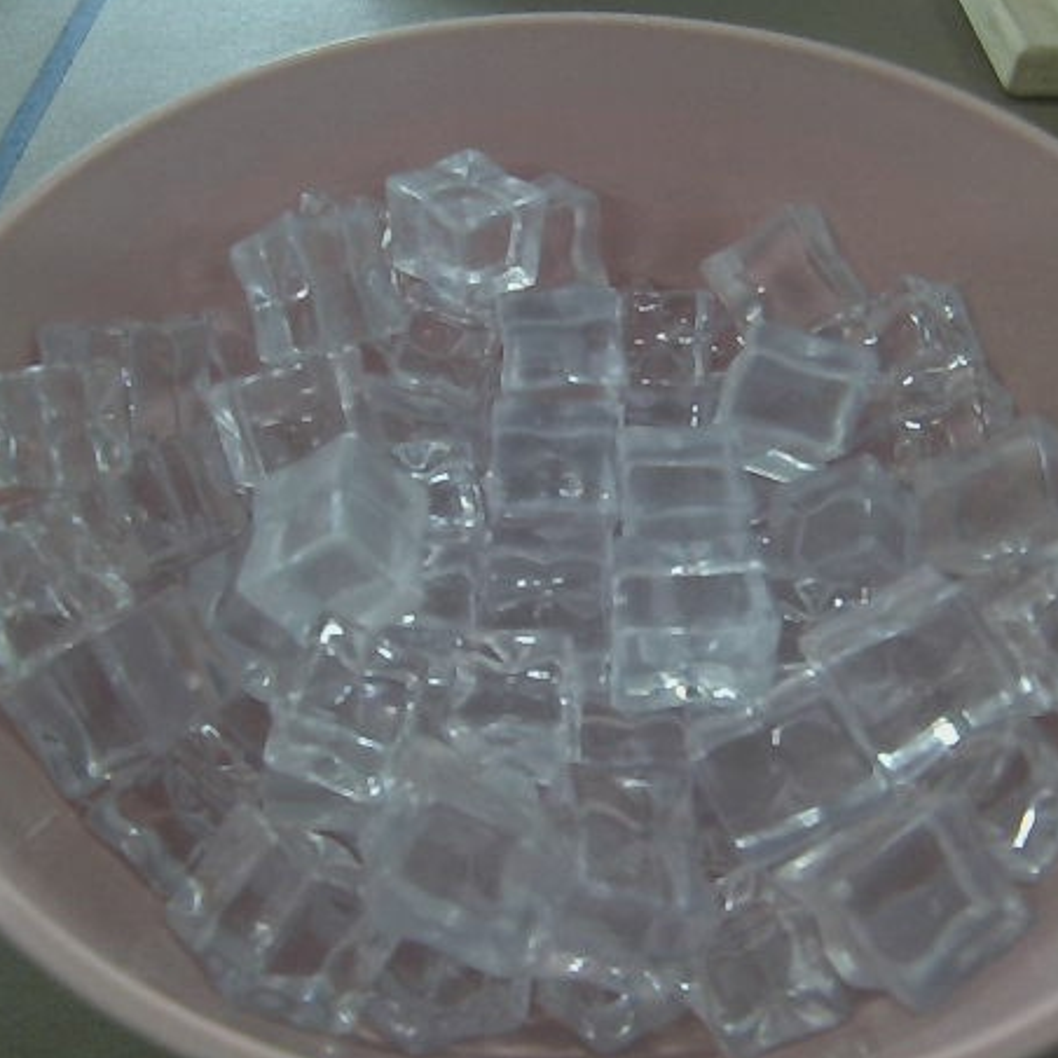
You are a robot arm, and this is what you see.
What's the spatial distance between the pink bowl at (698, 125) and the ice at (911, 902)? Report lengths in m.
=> 0.156 metres
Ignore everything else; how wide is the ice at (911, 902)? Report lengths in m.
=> 0.026 metres
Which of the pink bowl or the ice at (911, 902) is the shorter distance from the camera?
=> The ice
